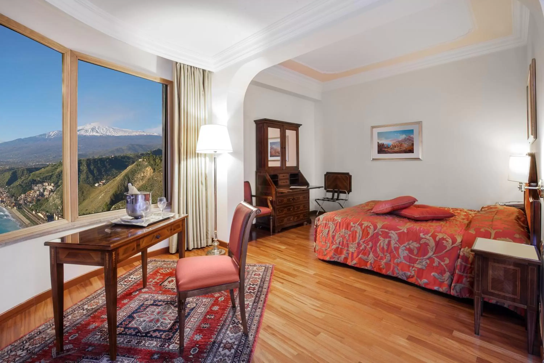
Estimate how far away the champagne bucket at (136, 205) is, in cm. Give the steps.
Endpoints: (138, 192), (138, 219)
True span: about 21.6 cm
Apparent span = 219 - 192 = 27 px
Focal length: about 270 px
Depth = focal length * true span / apparent span = 270 * 21.6 / 27 = 216.0 cm
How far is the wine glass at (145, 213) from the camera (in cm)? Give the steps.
Endpoints: (142, 201), (143, 223)
True span: about 18.4 cm
Apparent span = sqrt((143 - 142)^2 + (223 - 201)^2) = 22 px
Depth = focal length * true span / apparent span = 270 * 18.4 / 22 = 225.8 cm
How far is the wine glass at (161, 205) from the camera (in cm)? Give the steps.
Endpoints: (163, 196), (162, 212)
True span: about 14.7 cm
Apparent span = sqrt((163 - 162)^2 + (212 - 196)^2) = 16 px
Depth = focal length * true span / apparent span = 270 * 14.7 / 16 = 248.1 cm
